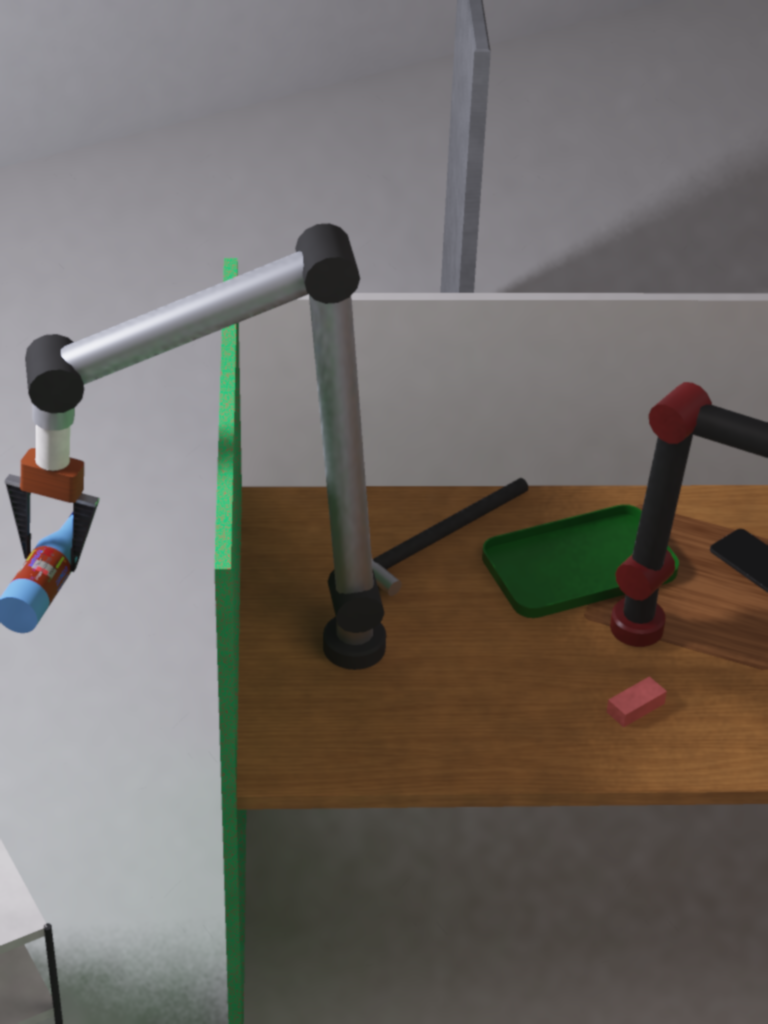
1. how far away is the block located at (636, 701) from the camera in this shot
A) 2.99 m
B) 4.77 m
A
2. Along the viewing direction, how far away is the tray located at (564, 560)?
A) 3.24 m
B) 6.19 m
A
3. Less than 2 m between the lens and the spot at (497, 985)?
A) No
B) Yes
A
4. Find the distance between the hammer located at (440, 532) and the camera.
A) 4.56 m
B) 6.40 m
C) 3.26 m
C
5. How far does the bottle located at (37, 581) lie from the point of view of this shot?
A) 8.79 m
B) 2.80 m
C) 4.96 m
B
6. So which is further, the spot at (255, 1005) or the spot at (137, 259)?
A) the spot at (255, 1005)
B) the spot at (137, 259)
B
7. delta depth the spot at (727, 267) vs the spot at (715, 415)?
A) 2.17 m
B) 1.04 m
A
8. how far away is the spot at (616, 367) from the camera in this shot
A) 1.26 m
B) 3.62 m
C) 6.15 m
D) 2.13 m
B
